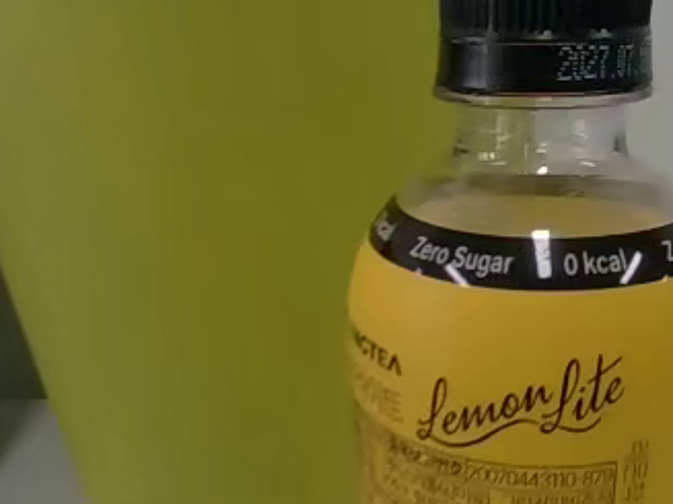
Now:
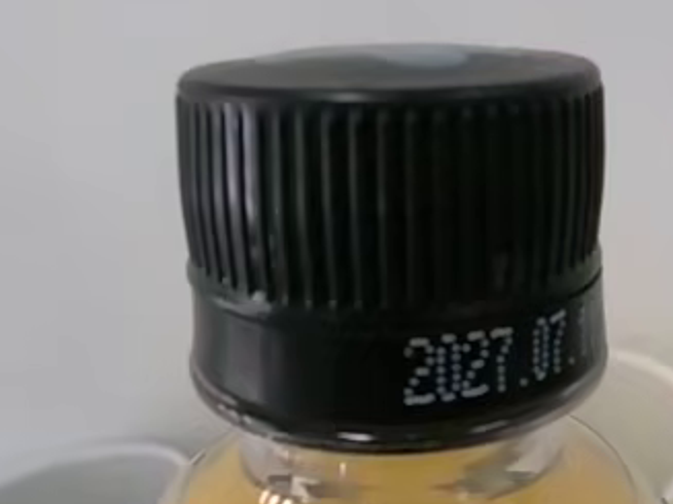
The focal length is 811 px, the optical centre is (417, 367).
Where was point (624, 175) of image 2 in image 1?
out of view
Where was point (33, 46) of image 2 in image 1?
out of view
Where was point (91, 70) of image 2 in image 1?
out of view
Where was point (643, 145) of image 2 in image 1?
out of view
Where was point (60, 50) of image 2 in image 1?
out of view
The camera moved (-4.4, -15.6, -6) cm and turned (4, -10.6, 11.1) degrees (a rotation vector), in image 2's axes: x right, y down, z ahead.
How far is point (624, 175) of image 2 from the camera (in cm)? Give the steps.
Match in image 1: out of view, so can't triangulate
Depth by eye ≈ 36.9 cm
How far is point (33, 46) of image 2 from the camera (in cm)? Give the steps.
Match in image 1: out of view, so can't triangulate
Depth by eye ≈ 35.4 cm
